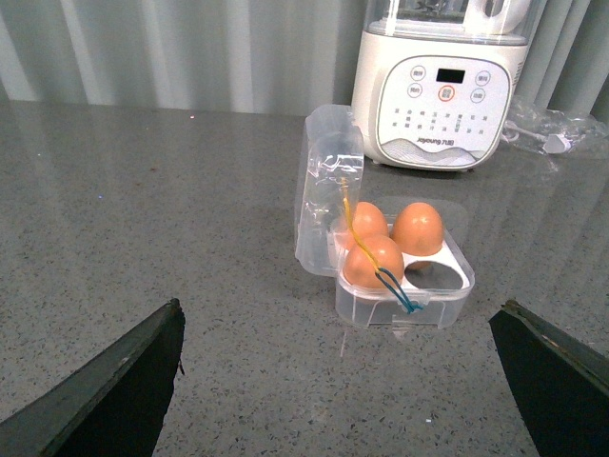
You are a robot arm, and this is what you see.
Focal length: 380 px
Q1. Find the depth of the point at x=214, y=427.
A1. About 212 mm

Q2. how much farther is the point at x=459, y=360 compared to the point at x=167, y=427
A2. About 50 mm

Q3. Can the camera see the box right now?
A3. Yes

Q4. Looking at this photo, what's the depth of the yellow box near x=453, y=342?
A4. Can't see any yellow box

